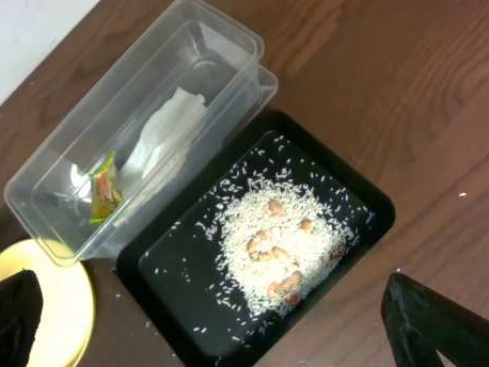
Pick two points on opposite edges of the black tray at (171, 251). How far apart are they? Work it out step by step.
Real span ≈ 28.6 cm
Edge pixels: (162, 333), (337, 157)
Apparent span = √((337 − 162)² + (333 − 157)²) = 248 px
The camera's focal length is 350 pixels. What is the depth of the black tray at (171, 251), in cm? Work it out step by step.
Depth = focal length × real span / apparent span = 350 × 28.6 / 248 = 40.4 cm
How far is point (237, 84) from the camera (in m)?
0.37
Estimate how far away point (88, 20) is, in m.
0.57
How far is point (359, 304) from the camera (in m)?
0.36
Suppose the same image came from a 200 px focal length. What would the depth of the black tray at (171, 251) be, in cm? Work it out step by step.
Depth = focal length × real span / apparent span = 200 × 28.6 / 248 = 23.1 cm
